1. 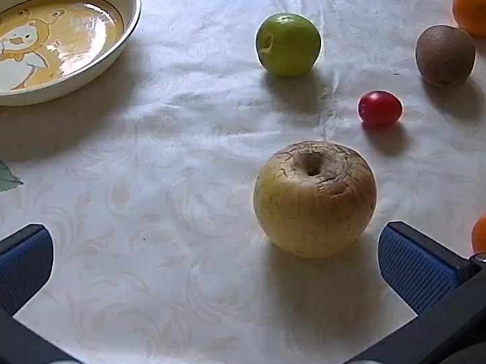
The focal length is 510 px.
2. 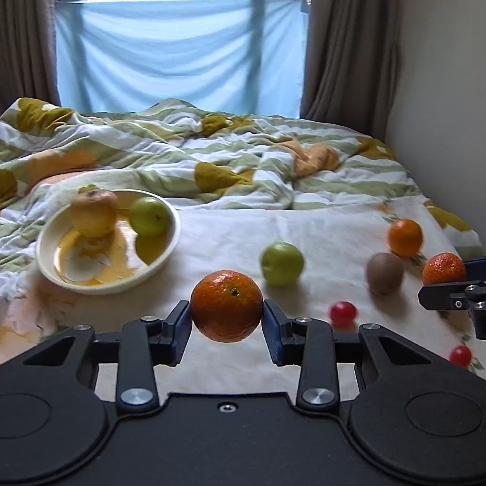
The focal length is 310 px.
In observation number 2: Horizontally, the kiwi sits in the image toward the right.
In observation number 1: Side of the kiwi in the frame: right.
